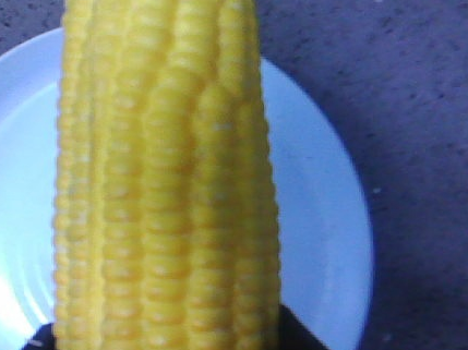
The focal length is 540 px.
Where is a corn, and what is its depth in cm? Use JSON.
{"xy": [167, 264], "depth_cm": 8.4}
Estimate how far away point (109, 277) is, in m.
0.09
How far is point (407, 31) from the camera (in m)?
0.23
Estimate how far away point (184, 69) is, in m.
0.09
